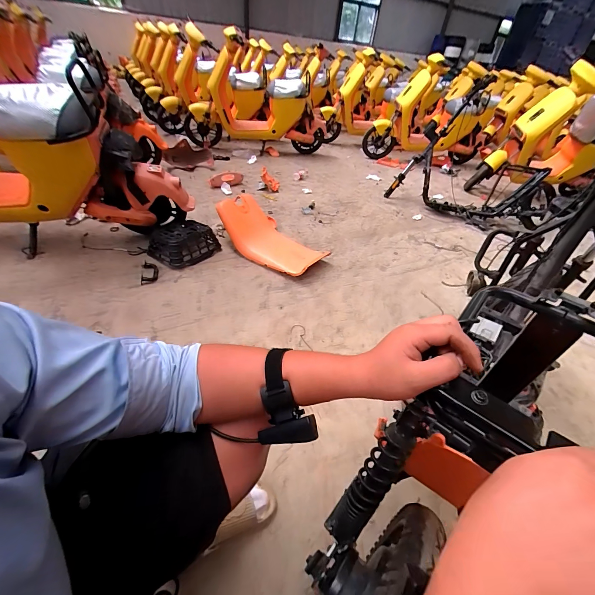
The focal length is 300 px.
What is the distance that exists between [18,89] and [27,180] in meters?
0.380

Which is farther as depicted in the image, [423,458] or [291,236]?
[291,236]

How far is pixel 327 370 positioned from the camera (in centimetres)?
35.1

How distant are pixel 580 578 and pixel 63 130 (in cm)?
160.7

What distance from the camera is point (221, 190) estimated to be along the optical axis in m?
2.392

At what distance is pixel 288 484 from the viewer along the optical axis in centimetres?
80.8

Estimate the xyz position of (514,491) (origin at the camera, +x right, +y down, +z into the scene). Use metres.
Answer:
(0.144, 0.128, 0.197)

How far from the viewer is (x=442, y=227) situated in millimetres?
2405

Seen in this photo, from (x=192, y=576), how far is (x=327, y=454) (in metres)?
0.424

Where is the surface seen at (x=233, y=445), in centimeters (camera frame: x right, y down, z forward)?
(-8.5, 19.7, 39.5)

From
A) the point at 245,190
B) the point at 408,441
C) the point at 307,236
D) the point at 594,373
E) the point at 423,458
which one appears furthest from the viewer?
the point at 245,190

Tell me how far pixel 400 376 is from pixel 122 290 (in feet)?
4.582

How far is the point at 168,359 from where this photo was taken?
36.2 centimetres

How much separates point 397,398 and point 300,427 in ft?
0.405

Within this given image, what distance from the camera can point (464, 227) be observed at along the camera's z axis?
2431mm

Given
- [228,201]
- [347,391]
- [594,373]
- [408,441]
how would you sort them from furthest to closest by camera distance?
[228,201] → [594,373] → [408,441] → [347,391]

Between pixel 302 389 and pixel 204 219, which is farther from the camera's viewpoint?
pixel 204 219

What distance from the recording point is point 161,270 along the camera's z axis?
1.515 m

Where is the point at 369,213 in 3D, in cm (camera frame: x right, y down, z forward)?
(59.7, -69.8, 246.4)

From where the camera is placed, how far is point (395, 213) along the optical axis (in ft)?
8.203

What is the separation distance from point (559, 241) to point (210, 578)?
1.229m

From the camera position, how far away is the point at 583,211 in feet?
2.557

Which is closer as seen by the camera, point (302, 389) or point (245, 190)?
point (302, 389)
